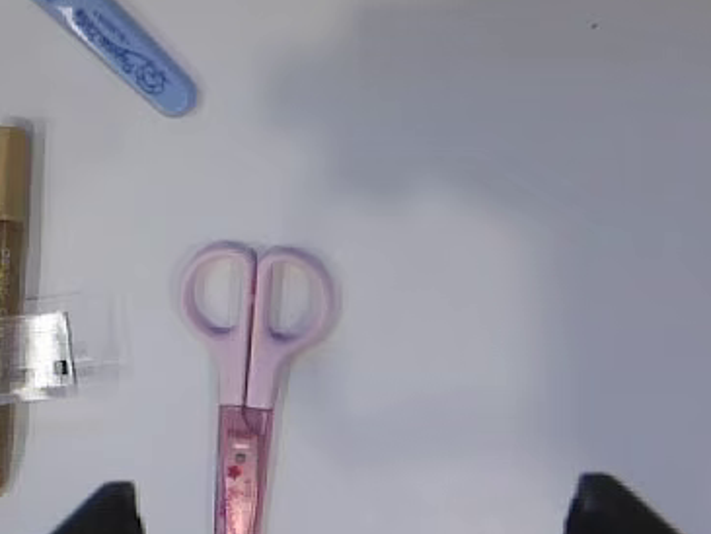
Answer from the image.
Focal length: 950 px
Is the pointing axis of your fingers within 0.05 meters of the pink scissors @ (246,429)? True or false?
False
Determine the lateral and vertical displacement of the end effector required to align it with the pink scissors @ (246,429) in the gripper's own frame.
Left by 0.032 meters, down by 0.101 meters
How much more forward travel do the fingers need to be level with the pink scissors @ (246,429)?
0.181 meters
